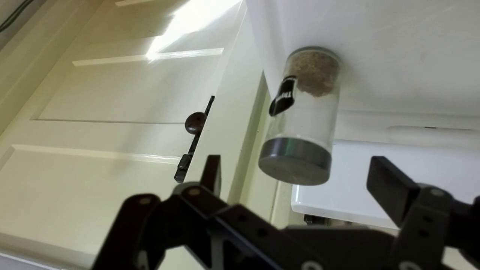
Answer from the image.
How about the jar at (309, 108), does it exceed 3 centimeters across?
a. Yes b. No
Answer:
a. Yes
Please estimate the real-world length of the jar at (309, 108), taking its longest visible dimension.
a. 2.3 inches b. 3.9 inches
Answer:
b. 3.9 inches
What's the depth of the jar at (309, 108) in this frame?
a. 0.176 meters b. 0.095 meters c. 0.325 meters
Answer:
a. 0.176 meters
